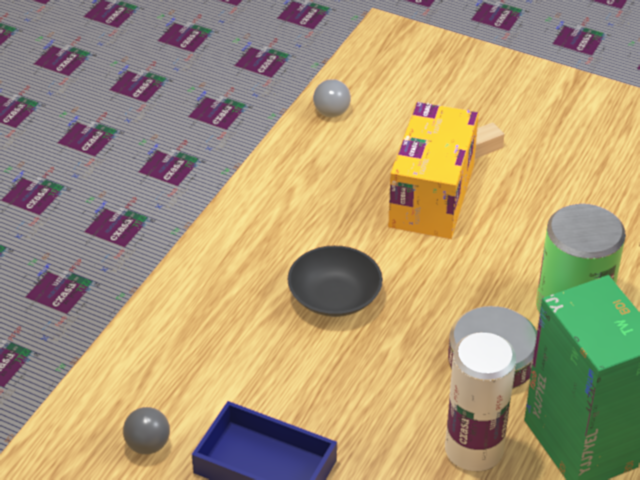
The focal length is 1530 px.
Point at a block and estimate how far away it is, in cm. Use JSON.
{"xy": [488, 140], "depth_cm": 166.5}
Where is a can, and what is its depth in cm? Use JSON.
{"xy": [479, 401], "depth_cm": 129.7}
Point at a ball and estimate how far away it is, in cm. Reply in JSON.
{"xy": [146, 430], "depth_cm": 135.4}
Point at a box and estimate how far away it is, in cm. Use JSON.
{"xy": [587, 381], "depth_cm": 126.3}
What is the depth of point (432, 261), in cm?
156.1
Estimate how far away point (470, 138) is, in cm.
158.1
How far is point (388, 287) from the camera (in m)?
1.534
